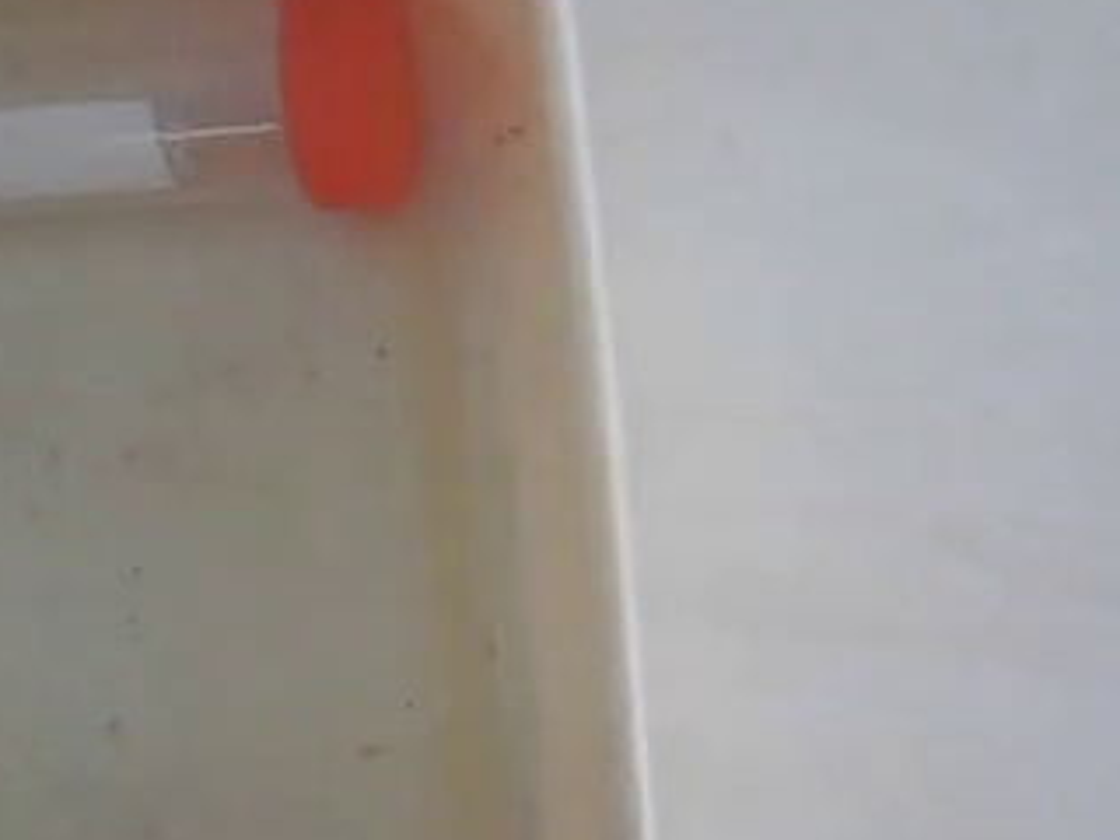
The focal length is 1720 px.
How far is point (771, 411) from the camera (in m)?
0.253
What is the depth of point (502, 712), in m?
0.254
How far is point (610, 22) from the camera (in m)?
0.259
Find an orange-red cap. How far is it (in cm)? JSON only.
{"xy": [344, 22], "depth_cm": 24.7}
